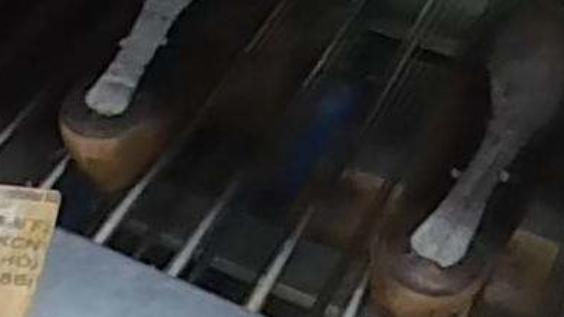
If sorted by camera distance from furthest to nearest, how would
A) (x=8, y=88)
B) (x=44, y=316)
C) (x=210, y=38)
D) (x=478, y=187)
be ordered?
1. (x=8, y=88)
2. (x=210, y=38)
3. (x=478, y=187)
4. (x=44, y=316)

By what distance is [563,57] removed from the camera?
78.4 centimetres

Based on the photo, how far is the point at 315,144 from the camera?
4.678ft

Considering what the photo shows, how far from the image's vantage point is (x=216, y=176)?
133.1cm

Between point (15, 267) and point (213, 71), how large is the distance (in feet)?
0.885

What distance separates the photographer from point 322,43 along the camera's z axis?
1.424 meters

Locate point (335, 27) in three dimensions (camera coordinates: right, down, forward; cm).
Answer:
(7.5, -18.7, 143.5)

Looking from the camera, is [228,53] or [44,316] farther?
[228,53]

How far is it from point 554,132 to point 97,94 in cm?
34.3

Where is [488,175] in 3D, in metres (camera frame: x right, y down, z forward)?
(0.142, 0.012, 0.709)

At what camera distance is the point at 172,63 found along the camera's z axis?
80.8cm

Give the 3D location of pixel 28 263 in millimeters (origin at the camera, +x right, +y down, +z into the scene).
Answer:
(-172, 72, 667)

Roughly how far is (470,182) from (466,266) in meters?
0.063

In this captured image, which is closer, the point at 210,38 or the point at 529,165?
the point at 529,165

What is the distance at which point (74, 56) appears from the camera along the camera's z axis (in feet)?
3.164

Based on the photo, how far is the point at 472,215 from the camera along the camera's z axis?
690 millimetres

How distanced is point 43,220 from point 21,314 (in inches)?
3.21

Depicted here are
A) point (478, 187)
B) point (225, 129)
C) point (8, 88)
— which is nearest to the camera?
point (478, 187)

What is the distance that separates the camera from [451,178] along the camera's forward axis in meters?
0.710

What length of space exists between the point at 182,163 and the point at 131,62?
516 millimetres

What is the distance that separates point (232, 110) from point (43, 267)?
27.85 inches

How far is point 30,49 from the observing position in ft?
3.131
